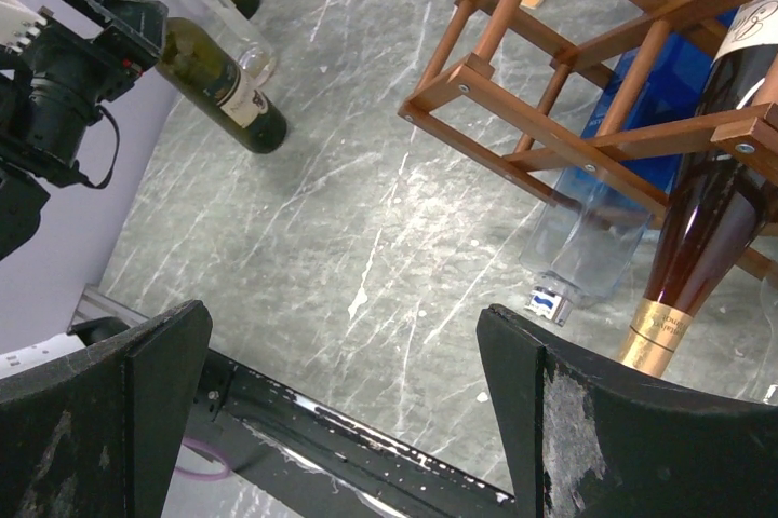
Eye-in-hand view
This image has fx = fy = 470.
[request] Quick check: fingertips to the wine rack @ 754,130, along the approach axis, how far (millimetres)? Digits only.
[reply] 97
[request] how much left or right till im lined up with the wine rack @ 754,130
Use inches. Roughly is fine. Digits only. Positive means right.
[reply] 7
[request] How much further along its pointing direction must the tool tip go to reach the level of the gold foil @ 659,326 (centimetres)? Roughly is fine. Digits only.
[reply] 7
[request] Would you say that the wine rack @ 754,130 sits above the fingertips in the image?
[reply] yes
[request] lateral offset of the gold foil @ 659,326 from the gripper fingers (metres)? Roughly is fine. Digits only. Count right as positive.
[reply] 0.19
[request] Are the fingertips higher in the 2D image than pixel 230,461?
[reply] yes
